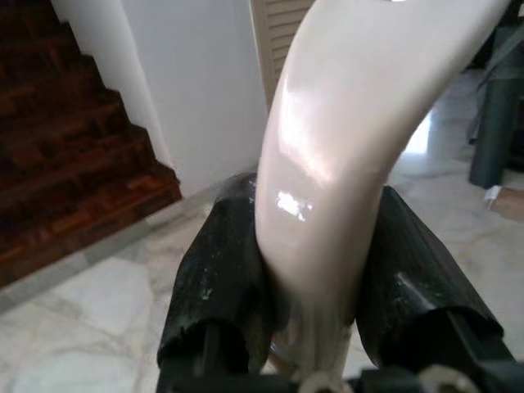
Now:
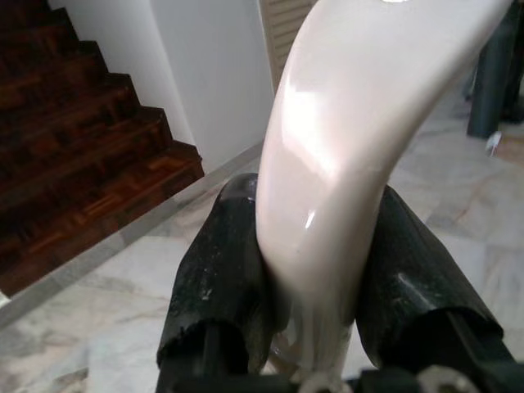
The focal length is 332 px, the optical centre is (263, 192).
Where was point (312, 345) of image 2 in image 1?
on the gripper
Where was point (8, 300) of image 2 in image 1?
out of view
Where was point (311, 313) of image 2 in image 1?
on the gripper
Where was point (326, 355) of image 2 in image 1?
on the gripper
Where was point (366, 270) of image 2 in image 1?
on the gripper
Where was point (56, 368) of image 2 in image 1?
out of view
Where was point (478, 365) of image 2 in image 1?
on the gripper
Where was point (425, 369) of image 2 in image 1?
on the gripper
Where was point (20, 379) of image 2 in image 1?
out of view
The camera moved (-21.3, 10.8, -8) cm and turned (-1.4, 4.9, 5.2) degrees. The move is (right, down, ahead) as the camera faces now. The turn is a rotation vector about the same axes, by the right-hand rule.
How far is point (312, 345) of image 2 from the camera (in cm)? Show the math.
Match in image 1: it moves with the camera, so can't triangulate
Depth by eye ~ 7.0 cm
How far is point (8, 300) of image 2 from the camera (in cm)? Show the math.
Match in image 1: out of view, so can't triangulate
Depth by eye ~ 107.1 cm
